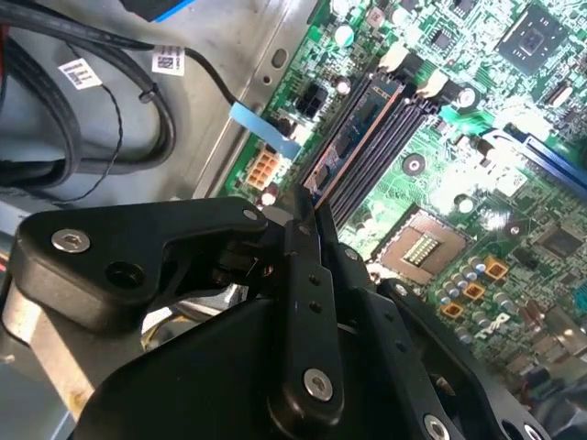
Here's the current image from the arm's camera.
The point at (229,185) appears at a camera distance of 195 millimetres.
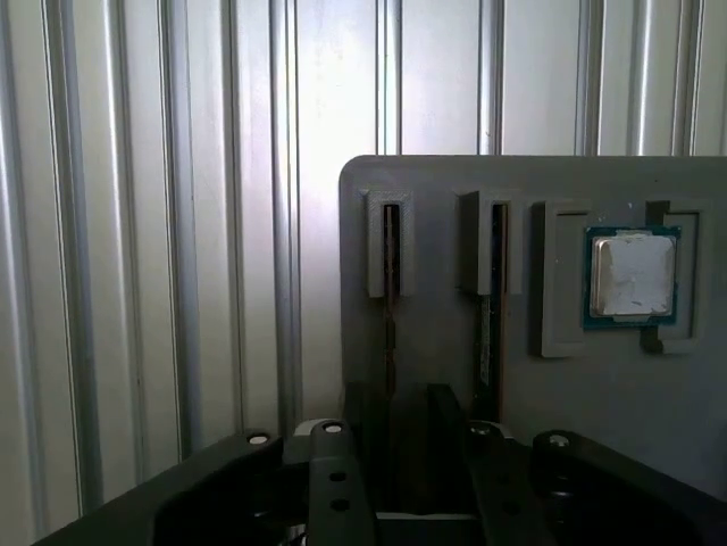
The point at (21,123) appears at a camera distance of 162 millimetres.
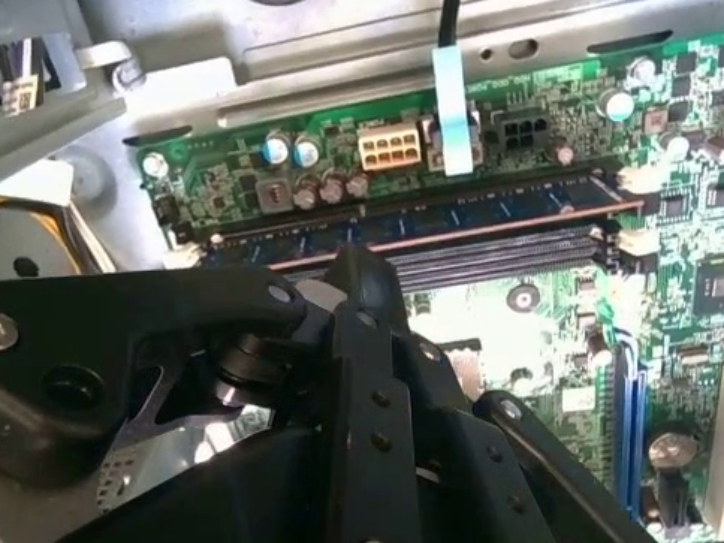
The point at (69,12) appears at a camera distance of 176 millimetres.
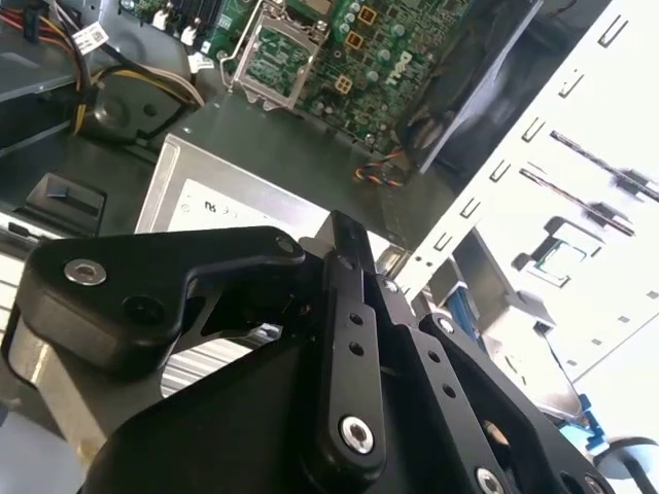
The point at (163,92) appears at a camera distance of 332 millimetres.
